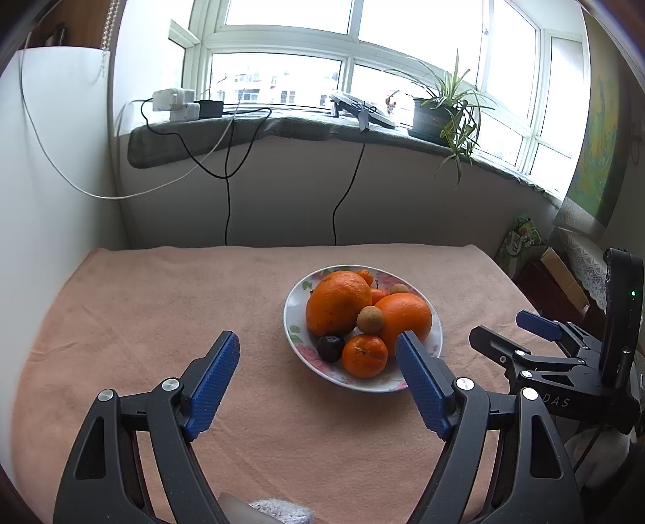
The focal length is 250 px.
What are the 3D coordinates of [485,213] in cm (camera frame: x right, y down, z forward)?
(53.4, -17.6, 64.6)

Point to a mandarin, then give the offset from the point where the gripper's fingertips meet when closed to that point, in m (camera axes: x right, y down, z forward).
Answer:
(365, 356), offset (0.041, 0.040, 0.070)

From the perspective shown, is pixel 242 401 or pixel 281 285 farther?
pixel 281 285

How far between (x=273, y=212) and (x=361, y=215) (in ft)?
0.65

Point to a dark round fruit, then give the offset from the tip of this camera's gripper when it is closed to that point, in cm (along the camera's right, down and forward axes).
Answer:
(331,348), offset (1.2, 3.8, 8.7)

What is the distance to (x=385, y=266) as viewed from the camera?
0.39 m

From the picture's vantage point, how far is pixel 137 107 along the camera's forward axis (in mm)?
364

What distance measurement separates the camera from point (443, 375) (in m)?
0.08

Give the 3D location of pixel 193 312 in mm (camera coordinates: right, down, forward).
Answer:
(-150, 54, 269)

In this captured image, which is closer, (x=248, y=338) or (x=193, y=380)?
(x=193, y=380)

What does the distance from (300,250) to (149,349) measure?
0.892 ft

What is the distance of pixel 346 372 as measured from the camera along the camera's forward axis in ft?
0.71

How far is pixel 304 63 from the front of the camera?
2.974 feet

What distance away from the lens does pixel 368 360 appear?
0.654ft

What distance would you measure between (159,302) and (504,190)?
0.91m

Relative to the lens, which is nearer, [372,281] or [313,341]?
[313,341]

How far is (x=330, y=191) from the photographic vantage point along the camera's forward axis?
1.649ft

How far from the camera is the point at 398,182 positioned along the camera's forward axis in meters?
0.53

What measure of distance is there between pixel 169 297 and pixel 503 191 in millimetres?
896
